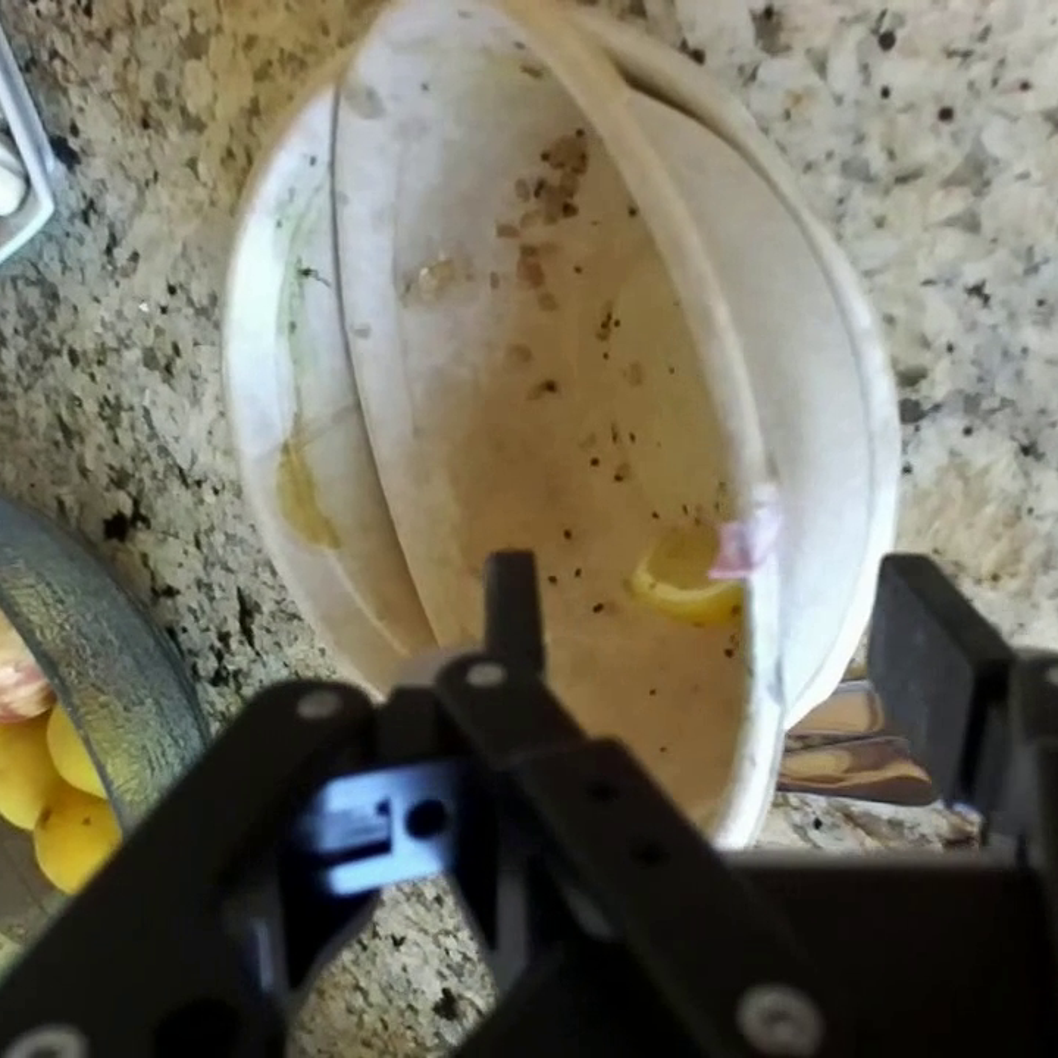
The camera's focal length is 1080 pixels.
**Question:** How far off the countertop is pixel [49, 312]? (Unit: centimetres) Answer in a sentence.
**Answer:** It's 0.0 centimeters up.

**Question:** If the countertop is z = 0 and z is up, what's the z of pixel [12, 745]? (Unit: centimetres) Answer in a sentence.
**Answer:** It's 6.0 centimeters up.

